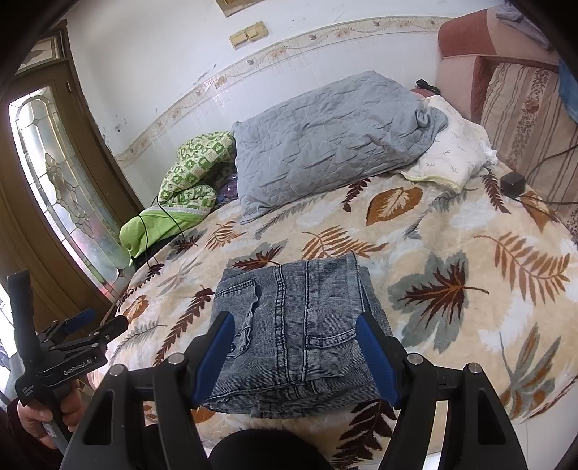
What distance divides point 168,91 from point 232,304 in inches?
46.56

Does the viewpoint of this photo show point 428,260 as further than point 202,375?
Yes

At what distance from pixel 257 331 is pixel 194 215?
621 mm

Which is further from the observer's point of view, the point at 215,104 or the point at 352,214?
the point at 215,104

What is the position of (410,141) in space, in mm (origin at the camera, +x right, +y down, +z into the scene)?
(284, -276, 433)

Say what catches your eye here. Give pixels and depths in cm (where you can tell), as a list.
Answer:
- white pillow (448, 152): 37.6 cm
- charger (513, 183)

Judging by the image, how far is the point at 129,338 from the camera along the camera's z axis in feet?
1.383

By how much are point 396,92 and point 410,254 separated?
54.3cm

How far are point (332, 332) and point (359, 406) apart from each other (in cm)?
9.0

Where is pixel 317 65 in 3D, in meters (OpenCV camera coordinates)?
(0.104, -0.817, 0.692)

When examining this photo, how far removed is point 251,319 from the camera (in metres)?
0.273

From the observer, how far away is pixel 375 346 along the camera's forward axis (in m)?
0.087

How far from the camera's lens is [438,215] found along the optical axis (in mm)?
330

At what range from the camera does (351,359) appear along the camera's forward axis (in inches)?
7.38

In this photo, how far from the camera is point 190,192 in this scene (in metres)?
0.752

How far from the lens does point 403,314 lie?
0.794 ft

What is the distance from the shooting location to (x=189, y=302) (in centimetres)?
44.6

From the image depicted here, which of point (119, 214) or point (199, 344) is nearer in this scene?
point (199, 344)
